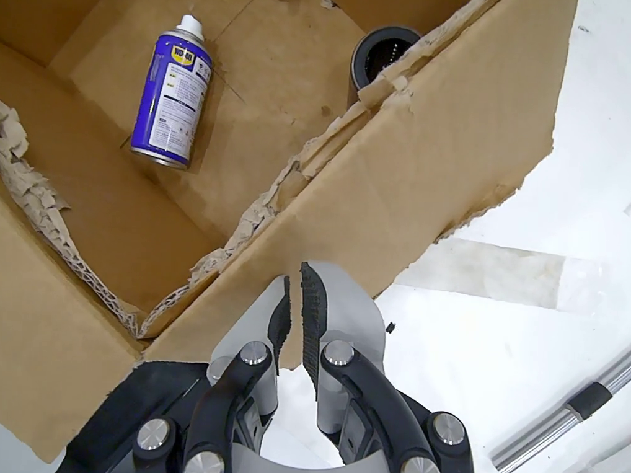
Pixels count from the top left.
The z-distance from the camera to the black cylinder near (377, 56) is 18.8 centimetres.
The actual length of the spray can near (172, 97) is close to 12.0 centimetres.
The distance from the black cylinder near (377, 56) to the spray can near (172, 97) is 15.5 centimetres.
